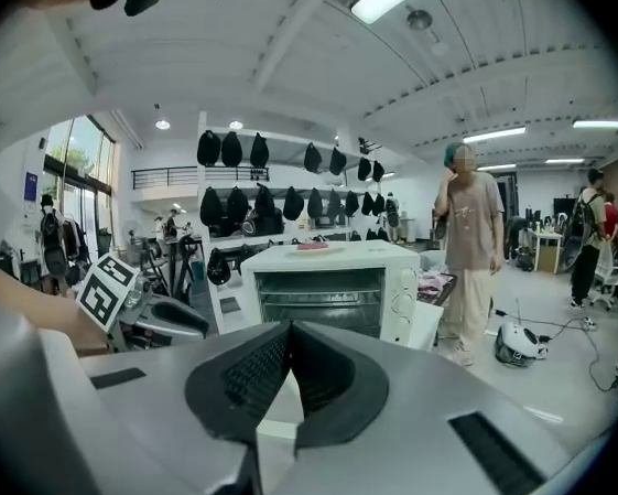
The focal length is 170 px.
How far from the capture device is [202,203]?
3.138 feet

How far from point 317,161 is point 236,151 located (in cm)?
72.2

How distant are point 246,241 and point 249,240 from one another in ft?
0.09

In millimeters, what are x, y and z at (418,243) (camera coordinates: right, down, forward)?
(3440, -114, 4823)

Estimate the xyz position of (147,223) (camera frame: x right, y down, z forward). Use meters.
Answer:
(-6.721, -0.956, 5.122)

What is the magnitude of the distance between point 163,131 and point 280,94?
6.07 meters

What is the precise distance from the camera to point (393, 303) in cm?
37.4

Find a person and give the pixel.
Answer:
(472, 237)

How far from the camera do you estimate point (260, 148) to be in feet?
3.64

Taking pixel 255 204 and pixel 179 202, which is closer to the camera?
pixel 255 204

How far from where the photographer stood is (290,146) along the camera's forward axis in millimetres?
1415

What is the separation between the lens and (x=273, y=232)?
4.641ft

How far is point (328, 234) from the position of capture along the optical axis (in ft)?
5.28

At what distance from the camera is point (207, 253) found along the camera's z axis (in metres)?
1.04

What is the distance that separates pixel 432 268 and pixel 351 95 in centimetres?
261.2

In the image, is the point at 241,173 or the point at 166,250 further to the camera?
the point at 241,173

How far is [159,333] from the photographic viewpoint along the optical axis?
0.548 feet

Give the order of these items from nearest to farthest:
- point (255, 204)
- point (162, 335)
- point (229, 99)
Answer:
point (162, 335) → point (255, 204) → point (229, 99)
